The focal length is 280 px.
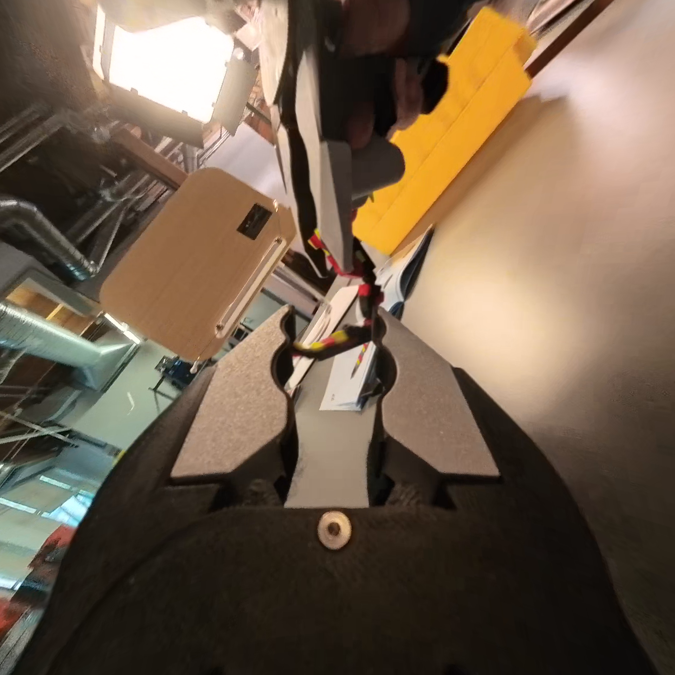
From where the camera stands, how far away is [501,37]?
1.033ft

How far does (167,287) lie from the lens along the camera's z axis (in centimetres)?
50.7

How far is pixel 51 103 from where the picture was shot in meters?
2.27

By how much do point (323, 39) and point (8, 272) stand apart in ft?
10.55

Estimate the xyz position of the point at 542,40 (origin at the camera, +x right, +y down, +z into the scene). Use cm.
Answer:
(28.6, -41.5, 39.5)

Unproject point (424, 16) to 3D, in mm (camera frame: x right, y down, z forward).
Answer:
(48, -176, 155)

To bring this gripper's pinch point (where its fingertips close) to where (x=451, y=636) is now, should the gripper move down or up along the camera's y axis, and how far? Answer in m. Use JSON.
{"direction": "down", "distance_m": 0.057}

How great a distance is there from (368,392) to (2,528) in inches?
273.60

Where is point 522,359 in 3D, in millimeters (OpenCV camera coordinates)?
(101, 12, 155)

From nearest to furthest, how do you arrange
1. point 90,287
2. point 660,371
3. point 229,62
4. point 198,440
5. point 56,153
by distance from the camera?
1. point 198,440
2. point 660,371
3. point 229,62
4. point 56,153
5. point 90,287

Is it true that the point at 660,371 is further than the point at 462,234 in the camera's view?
No

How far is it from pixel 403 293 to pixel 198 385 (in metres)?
0.28

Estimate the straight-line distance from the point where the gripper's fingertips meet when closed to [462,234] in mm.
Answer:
216

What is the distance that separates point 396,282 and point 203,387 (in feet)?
0.92

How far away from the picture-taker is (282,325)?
0.12 metres

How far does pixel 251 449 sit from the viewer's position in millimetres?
68

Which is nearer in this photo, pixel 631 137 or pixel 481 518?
pixel 481 518

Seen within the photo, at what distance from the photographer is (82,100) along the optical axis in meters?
2.38

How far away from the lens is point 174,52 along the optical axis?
0.66 meters

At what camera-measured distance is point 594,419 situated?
0.370ft

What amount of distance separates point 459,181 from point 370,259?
1.014ft

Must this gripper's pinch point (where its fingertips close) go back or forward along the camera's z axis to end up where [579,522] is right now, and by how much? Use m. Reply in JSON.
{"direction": "back", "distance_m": 0.097}

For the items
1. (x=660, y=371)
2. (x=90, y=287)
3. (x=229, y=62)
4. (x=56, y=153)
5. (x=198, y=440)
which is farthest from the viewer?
(x=90, y=287)

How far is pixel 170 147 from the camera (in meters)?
3.08

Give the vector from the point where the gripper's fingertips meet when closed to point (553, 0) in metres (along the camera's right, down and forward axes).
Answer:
(0.292, -0.441, 0.231)

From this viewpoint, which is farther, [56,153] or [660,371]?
[56,153]

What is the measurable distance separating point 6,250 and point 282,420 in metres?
3.30
